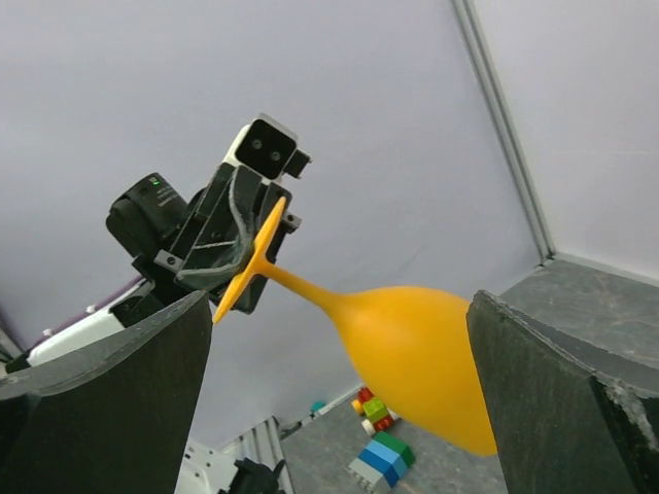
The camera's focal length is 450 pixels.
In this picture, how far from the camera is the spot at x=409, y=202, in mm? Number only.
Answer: 919
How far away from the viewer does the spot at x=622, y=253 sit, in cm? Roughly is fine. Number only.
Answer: 82
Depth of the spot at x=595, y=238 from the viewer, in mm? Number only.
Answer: 865
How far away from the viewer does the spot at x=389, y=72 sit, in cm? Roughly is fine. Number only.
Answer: 85
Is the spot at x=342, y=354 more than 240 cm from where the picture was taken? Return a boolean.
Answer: false
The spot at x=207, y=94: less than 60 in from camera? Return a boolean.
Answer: true
